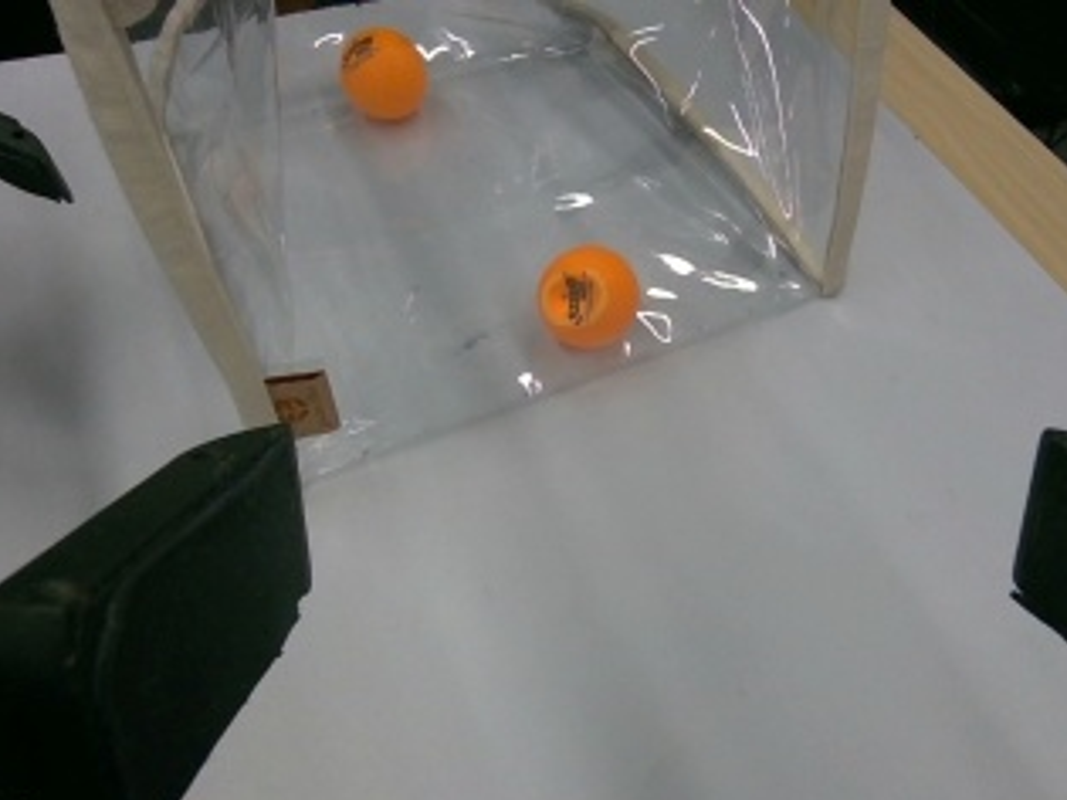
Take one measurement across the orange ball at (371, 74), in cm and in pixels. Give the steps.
Physical size ≈ 3.9 cm
Endpoints: (340, 74), (425, 74)
Size in pixels = 425 - 340 = 85 px
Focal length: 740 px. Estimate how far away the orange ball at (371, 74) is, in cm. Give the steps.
Depth = focal length · physical size / size in pixels = 740 · 3.9 / 85 = 34.0 cm
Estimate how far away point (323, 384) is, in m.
0.225
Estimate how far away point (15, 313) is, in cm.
28.8
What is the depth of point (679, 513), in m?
0.269
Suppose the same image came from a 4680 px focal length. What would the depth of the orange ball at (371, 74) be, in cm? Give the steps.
Depth = focal length · physical size / size in pixels = 4680 · 3.9 / 85 = 214.7 cm
